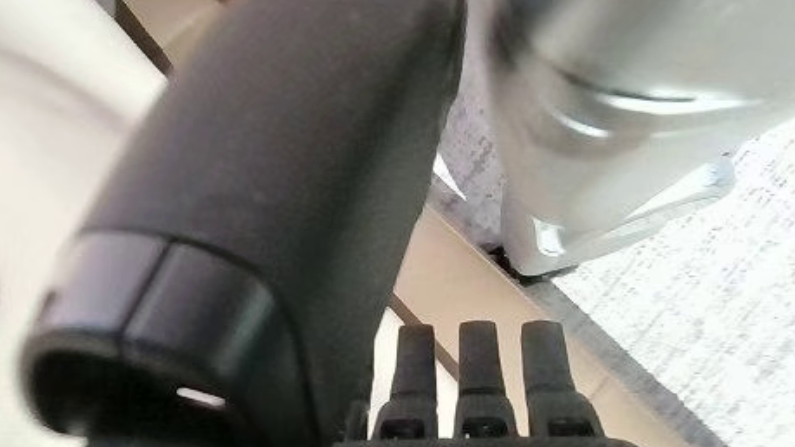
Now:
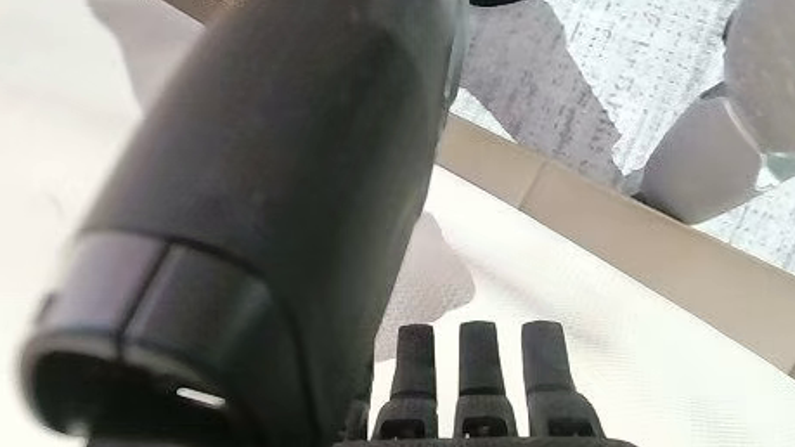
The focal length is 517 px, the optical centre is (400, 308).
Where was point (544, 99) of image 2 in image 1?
[468, 125]
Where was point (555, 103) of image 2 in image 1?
[477, 132]
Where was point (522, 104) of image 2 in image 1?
[447, 124]
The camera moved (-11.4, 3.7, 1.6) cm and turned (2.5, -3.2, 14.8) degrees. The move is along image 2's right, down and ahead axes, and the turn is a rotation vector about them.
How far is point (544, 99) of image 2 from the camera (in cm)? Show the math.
In image 1: (468, 125)
Lens distortion: small
Corrected for the turn = (468, 125) rotated by (-2.5, 3.2, -14.8) degrees = (450, 134)
Parallax in x = 450 - 544 = -94 px
Pixels from centre = 450 - 400 = 50 px
Depth = (focal length * move right - pixels from centre * move ahead) / parallax = (517 * (-11.4) - 50 * 1.6) / (-94) = (-5893.8 - 80) / (-94) = -5973.8 / (-94) = 63.6 cm
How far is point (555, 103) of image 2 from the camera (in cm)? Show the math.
In image 1: (477, 132)
Lens distortion: small
Corrected for the turn = (477, 132) rotated by (-2.5, 3.2, -14.8) degrees = (461, 138)
Parallax in x = 461 - 555 = -94 px
Pixels from centre = 461 - 400 = 61 px
Depth = (focal length * move right - pixels from centre * move ahead) / parallax = (517 * (-11.4) - 61 * 1.6) / (-94) = (-5893.8 - 97.6) / (-94) = -5991.4 / (-94) = 63.7 cm
